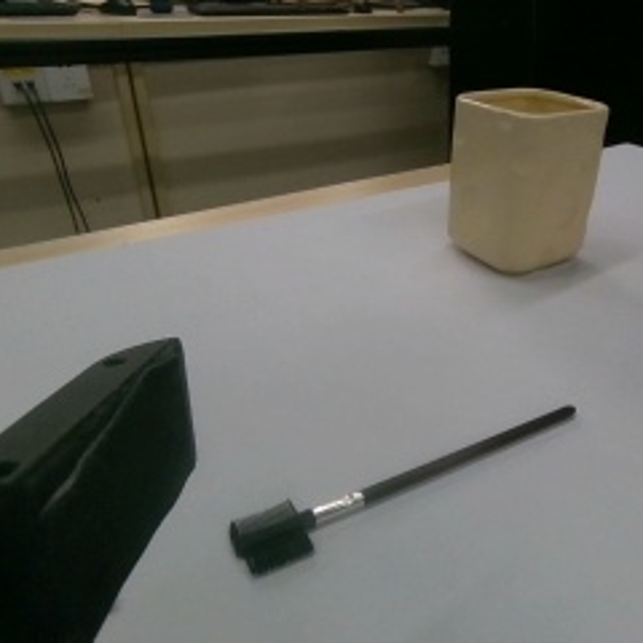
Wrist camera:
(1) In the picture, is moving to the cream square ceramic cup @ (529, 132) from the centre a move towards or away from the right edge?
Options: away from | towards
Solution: towards
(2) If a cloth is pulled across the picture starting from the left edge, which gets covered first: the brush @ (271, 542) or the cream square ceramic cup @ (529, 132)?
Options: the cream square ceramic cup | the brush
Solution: the brush
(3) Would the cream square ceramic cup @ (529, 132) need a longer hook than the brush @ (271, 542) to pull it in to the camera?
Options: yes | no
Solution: yes
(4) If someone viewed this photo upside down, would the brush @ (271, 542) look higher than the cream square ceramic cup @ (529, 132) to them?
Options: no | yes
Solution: yes
